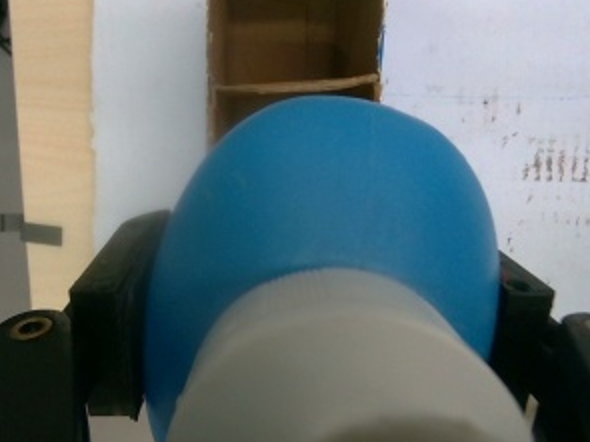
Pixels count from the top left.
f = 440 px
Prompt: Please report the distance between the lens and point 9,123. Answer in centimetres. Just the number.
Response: 106.0

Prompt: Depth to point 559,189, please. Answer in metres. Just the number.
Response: 0.454

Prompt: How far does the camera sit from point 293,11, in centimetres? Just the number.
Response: 39.6

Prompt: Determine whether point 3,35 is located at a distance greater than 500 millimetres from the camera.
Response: Yep.

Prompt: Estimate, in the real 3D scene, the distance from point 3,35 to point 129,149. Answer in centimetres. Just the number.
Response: 91.7

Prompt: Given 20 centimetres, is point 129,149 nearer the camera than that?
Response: Nope.

